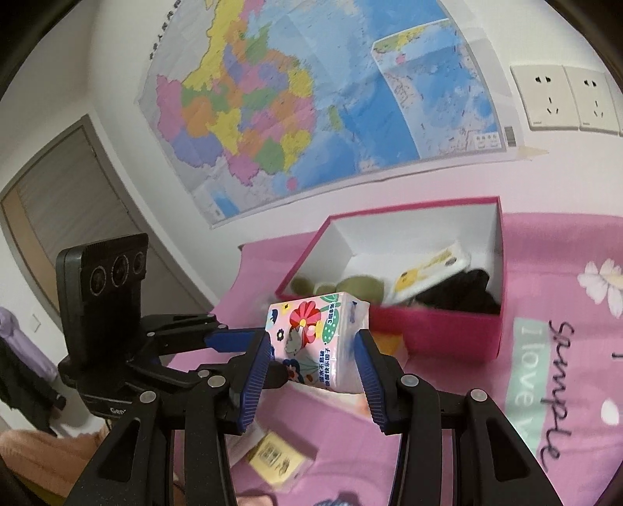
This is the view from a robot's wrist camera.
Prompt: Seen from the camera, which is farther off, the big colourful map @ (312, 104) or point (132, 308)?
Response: The big colourful map @ (312, 104)

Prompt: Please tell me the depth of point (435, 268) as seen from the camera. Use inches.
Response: Roughly 10.8 in

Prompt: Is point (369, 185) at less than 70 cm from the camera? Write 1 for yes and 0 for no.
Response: 1

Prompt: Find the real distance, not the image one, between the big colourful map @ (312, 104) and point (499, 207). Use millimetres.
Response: Roughly 315 mm

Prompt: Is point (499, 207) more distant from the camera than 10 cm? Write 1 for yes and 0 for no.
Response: 1

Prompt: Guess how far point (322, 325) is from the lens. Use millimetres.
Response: Roughly 122 mm

